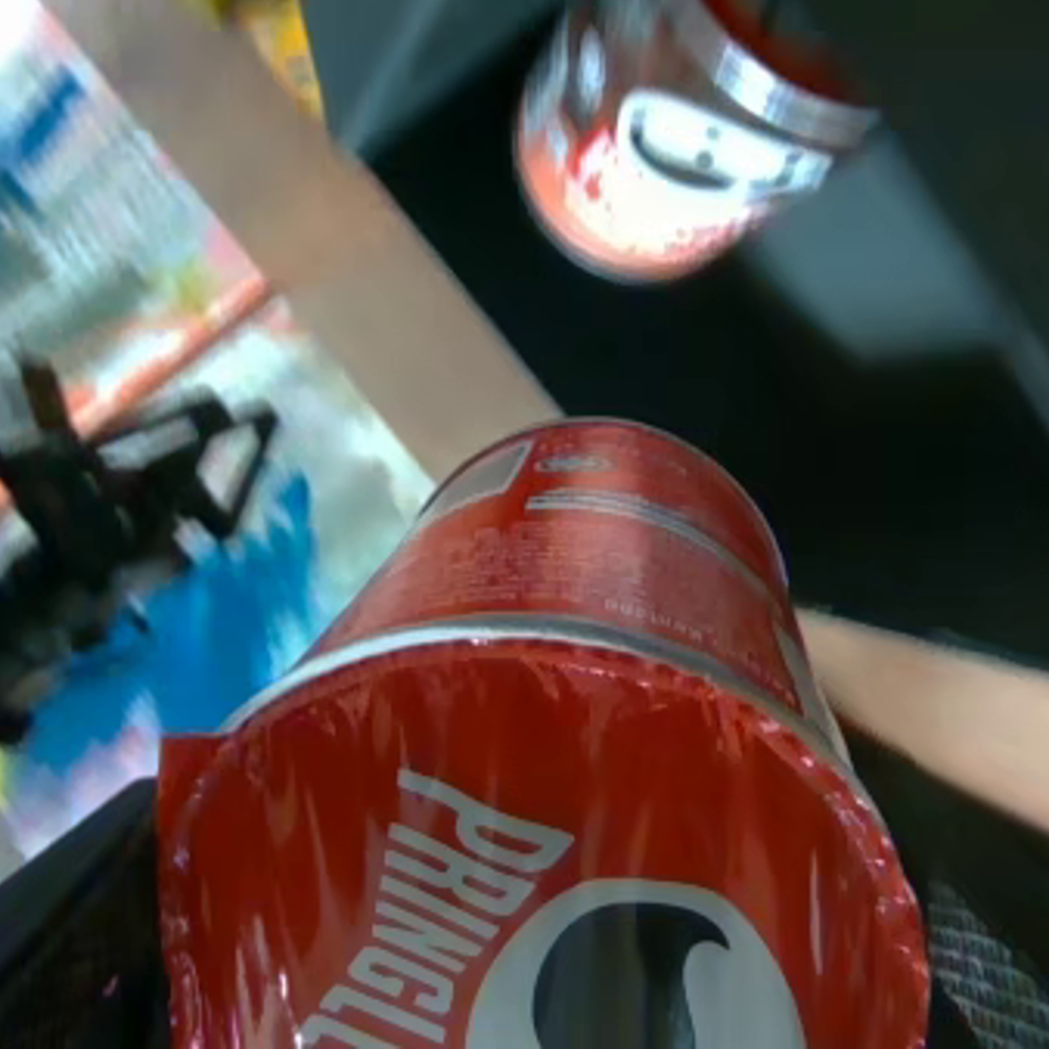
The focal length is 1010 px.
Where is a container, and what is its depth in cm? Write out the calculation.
Pixel: (522, 833)
Opposite edges: (225, 735), (836, 735)
Apparent span = 836 - 225 = 611 px
True span ~ 5.2 cm
Depth = focal length * true span / apparent span = 1010 * 5.2 / 611 = 8.6 cm
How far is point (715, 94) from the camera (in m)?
0.172
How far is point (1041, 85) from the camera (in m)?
0.140
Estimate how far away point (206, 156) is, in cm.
84.3
